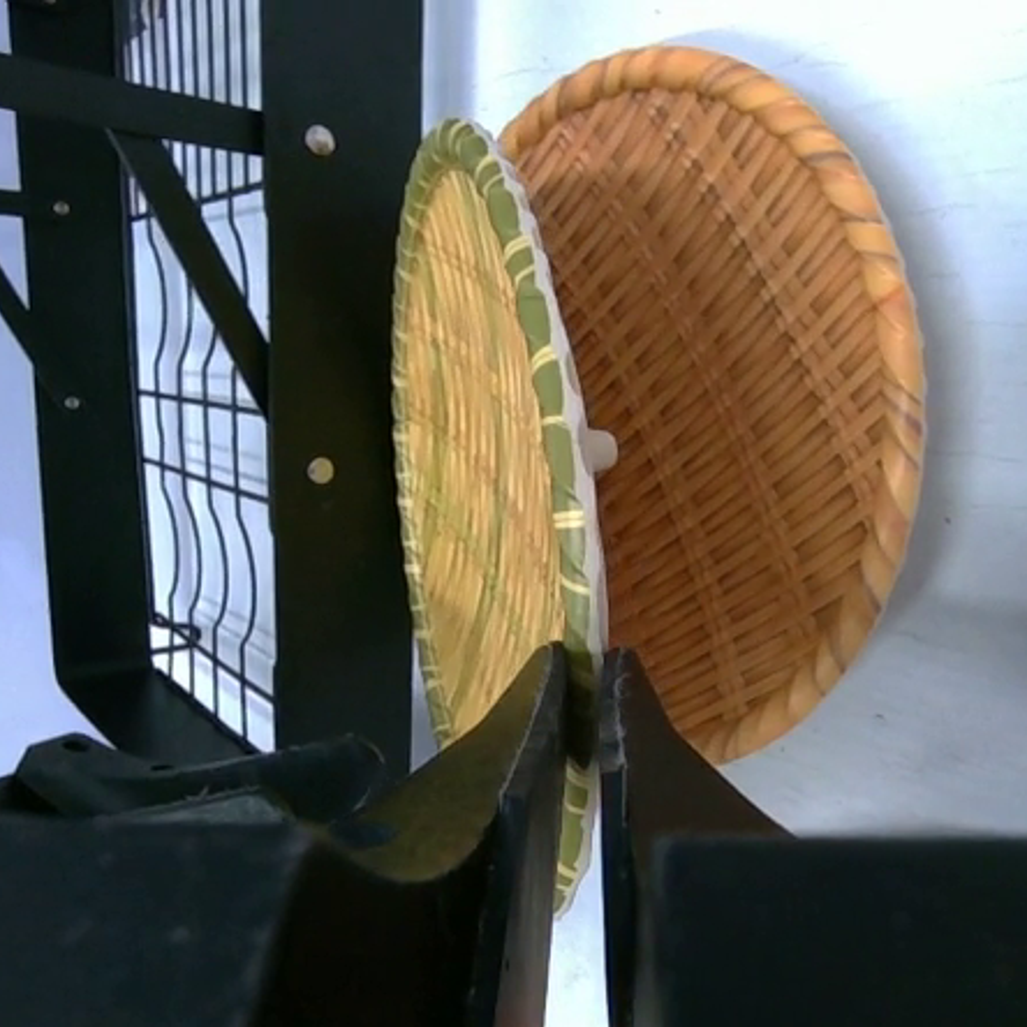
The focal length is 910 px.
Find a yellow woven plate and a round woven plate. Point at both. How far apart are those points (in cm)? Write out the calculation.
Yellow woven plate: at (500, 537), depth ~ 23.8 cm
Round woven plate: at (736, 306), depth ~ 19.8 cm
Offset across the image ~ 7.5 cm
Depth offset = 23.8 - 19.8 = 4.0 cm
Straight-line distance = sqrt(offset across the image**2 + depth offset**2) = sqrt(7.5**2 + 4.0**2) = 8.5 cm
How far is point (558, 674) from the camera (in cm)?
13.2
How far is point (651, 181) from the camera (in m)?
0.207
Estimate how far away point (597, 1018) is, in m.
0.302
